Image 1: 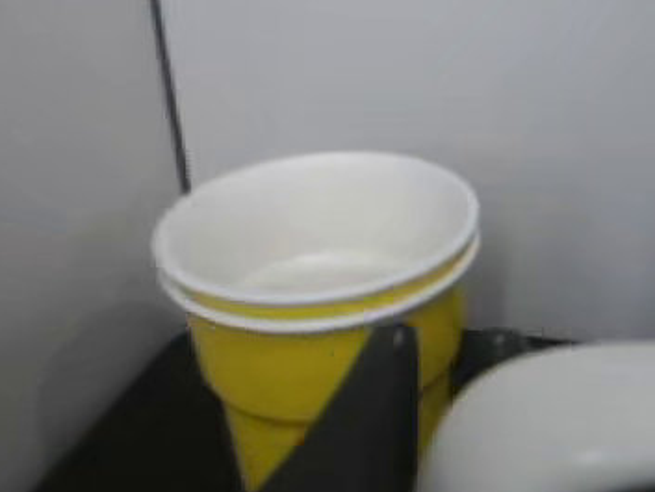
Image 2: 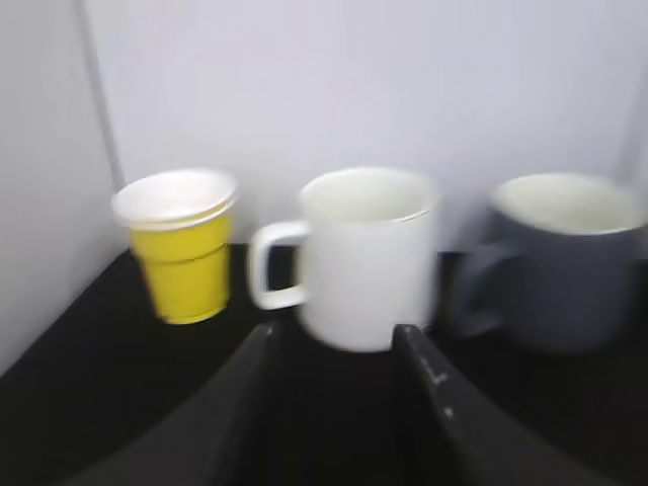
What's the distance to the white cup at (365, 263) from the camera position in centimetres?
About 32.1 centimetres
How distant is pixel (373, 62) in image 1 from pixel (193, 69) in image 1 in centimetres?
About 11.1 centimetres
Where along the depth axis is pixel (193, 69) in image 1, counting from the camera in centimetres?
About 52.1 centimetres
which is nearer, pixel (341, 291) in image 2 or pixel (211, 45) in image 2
Pixel (341, 291) in image 2
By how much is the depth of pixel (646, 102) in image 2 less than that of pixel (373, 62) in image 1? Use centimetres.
8.5 centimetres
